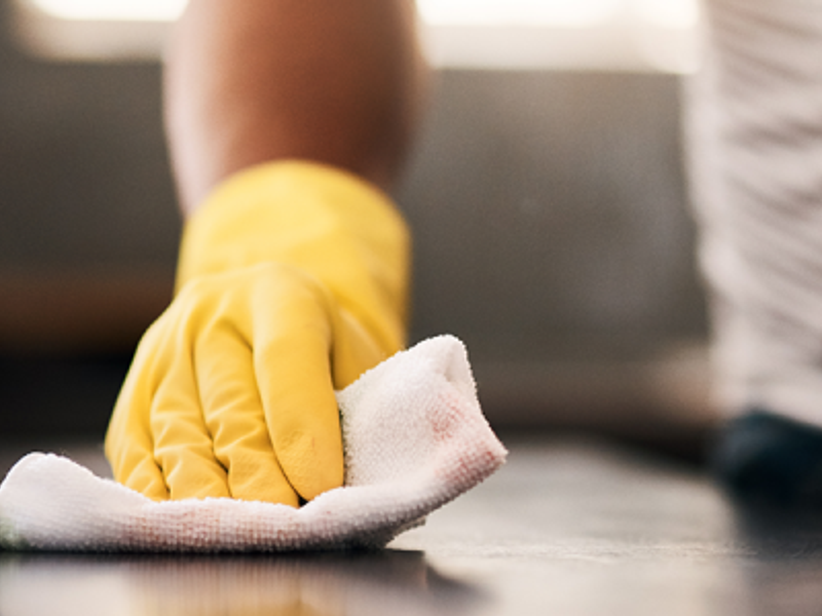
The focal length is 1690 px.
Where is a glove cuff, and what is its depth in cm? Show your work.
Position in the image: (309, 239)
Endpoints: (202, 202), (409, 274)
Apparent size = √((409 − 202)² + (274 − 202)²) = 219 px
Actual size ≈ 12.0 cm
Distance from the camera = focal length × actual size / apparent size = 1690 × 12.0 / 219 = 92.6 cm
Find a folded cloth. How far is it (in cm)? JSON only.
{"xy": [370, 506], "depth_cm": 66.7}
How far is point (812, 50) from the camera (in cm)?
108.3
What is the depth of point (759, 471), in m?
1.186
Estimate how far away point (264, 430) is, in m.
0.723
